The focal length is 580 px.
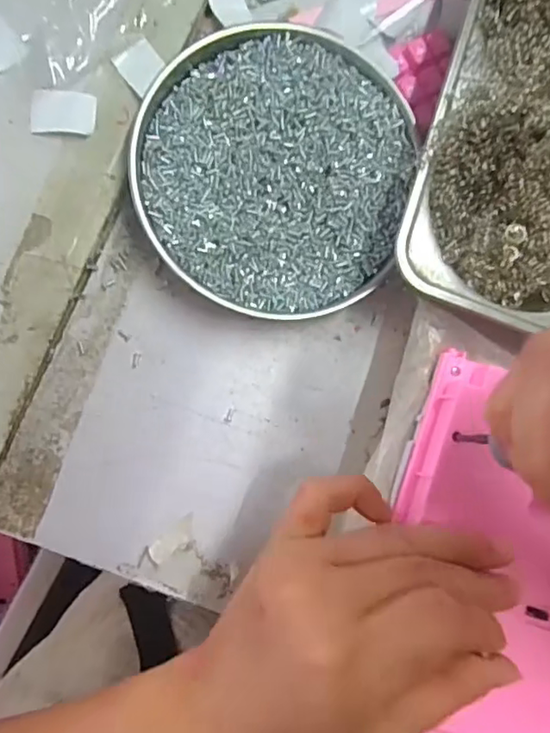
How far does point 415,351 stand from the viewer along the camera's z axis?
0.880 ft

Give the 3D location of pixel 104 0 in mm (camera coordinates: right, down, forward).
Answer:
(-81, -174, 276)

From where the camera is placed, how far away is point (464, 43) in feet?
0.873

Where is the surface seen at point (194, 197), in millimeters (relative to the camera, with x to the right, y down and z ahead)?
(-38, -79, 271)

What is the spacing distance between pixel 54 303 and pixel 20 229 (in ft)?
0.122

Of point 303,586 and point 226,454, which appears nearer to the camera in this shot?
point 303,586

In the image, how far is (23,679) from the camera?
391 millimetres

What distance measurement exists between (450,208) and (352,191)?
0.048 m

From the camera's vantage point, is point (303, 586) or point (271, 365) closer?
point (303, 586)

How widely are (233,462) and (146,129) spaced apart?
0.162 meters

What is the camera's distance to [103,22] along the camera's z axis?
0.275m

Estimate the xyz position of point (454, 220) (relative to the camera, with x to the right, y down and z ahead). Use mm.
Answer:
(82, -67, 265)

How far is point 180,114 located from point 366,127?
89 mm

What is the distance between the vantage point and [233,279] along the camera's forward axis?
0.276m

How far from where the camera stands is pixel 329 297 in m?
0.283

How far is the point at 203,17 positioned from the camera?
0.942 feet

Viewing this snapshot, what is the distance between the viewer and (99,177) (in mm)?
273

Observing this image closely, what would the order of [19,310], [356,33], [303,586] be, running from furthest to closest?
[356,33] > [19,310] > [303,586]

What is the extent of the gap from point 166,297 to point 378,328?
0.355ft

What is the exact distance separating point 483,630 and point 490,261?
0.155m

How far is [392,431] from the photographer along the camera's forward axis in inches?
10.40

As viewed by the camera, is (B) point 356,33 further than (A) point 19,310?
Yes

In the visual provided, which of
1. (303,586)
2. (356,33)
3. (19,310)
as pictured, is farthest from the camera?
(356,33)
